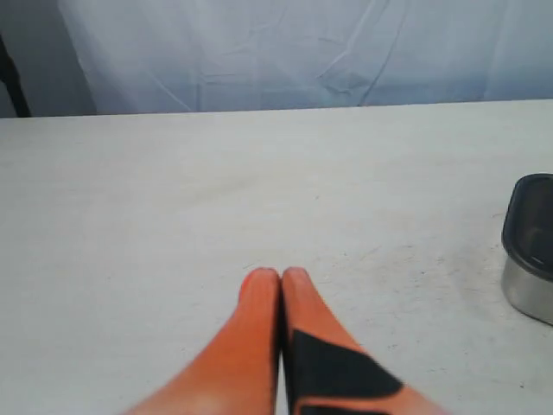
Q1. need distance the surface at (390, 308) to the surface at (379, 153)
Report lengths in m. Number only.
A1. 0.244

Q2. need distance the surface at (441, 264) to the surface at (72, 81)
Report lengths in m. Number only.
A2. 0.610

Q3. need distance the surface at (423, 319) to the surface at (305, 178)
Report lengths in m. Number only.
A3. 0.219

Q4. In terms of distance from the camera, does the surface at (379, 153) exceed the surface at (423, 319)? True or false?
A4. True.

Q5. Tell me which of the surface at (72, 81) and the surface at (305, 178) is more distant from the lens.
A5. surface at (72, 81)

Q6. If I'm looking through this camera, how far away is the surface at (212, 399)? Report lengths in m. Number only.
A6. 0.061

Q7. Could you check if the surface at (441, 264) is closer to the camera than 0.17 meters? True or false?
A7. False.

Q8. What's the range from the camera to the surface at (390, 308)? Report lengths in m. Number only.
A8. 0.371

